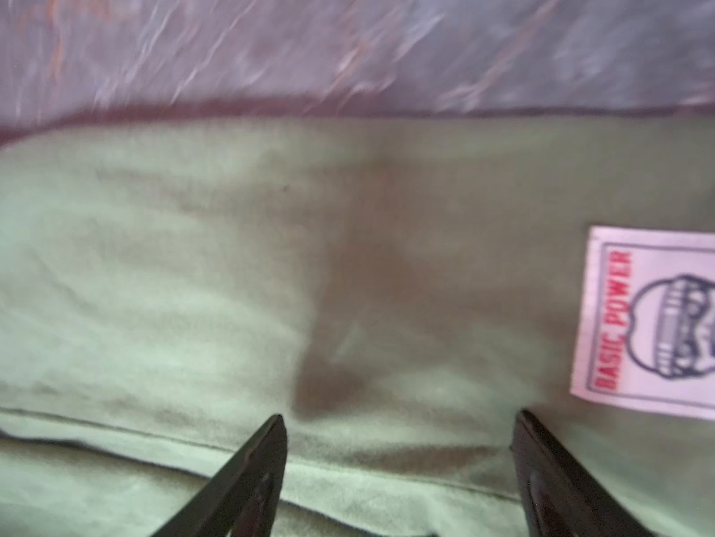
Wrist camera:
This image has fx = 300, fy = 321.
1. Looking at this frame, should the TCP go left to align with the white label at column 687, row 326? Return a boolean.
false
